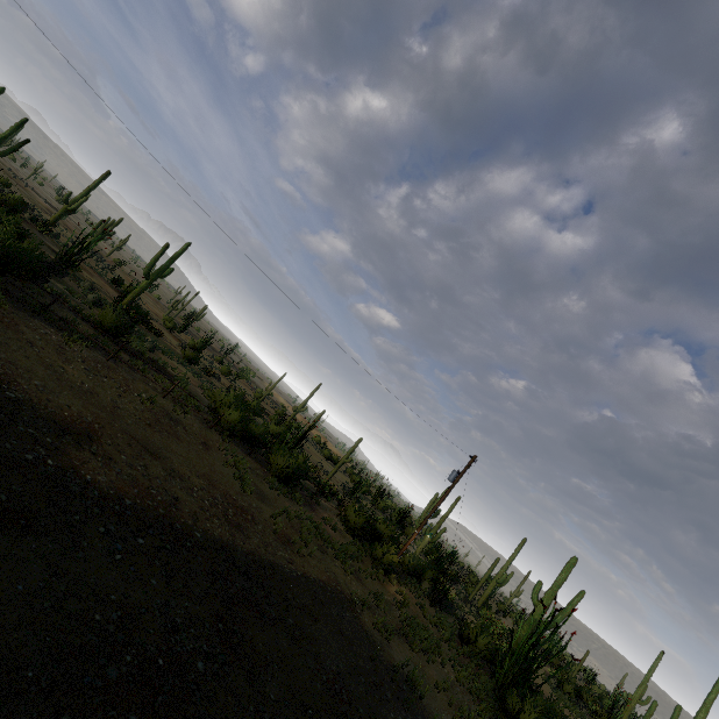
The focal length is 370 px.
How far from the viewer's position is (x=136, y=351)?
21244 mm

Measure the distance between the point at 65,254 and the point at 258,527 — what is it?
30219 millimetres

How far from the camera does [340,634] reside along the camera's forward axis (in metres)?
10.0

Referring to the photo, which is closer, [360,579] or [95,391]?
[95,391]

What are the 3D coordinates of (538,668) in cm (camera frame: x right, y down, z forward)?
(841, 1455, 1730)

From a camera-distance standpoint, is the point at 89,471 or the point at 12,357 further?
the point at 12,357

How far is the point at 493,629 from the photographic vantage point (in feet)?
95.1

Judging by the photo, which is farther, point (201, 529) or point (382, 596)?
point (382, 596)

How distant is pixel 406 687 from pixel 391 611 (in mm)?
5195

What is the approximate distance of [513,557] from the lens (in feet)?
139

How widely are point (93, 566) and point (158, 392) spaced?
38.2 ft

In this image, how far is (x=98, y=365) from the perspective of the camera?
42.2 ft

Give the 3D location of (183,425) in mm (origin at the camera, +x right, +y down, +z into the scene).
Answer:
(-6922, 2613, 14648)

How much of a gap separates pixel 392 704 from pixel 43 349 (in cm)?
1315

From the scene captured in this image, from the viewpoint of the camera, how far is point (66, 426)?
26.0 feet

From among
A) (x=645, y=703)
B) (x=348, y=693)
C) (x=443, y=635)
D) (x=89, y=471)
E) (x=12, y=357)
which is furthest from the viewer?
(x=645, y=703)

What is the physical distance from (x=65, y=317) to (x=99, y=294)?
19108mm

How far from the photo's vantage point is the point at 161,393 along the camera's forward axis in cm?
1596

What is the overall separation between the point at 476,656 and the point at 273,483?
13666 mm

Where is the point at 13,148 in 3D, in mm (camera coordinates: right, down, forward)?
(-25976, -15812, 28252)

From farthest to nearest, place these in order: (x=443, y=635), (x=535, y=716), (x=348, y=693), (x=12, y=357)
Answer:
1. (x=443, y=635)
2. (x=535, y=716)
3. (x=12, y=357)
4. (x=348, y=693)

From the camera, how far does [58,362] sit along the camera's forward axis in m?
10.6

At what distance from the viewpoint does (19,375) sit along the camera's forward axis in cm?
810
